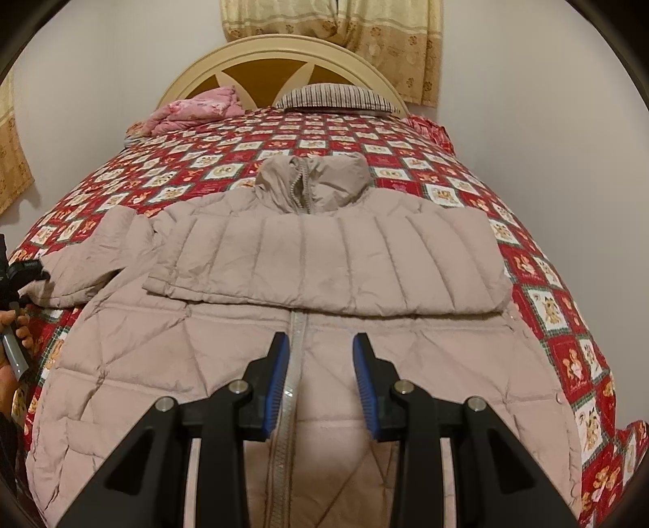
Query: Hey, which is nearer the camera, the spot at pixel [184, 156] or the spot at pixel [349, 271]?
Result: The spot at pixel [349, 271] sits closer.
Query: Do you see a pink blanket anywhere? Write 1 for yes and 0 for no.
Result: 1
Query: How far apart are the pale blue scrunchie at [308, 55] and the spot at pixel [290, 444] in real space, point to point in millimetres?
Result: The camera can't see the pale blue scrunchie from here.
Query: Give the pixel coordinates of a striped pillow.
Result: [333, 98]
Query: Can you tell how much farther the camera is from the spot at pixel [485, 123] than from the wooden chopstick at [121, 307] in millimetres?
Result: There isn't a wooden chopstick in this view.
